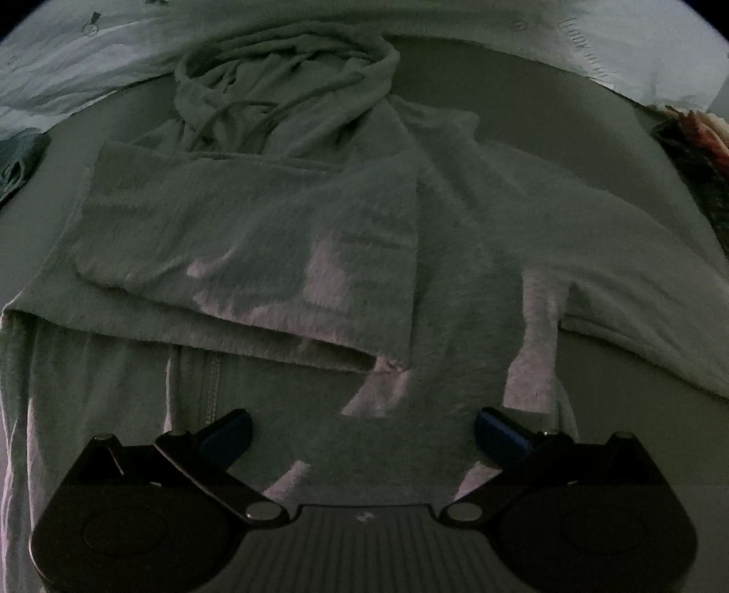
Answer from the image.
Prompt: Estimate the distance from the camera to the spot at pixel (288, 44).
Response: Depth: 0.291 m.

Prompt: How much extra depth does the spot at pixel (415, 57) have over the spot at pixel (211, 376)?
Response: 0.144 m farther.

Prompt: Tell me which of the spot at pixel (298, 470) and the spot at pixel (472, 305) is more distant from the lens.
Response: I think the spot at pixel (472, 305).

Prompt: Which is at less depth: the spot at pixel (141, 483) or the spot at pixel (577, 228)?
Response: Looks like the spot at pixel (141, 483).

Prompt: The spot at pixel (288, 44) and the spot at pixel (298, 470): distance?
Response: That's roughly 0.425 m.

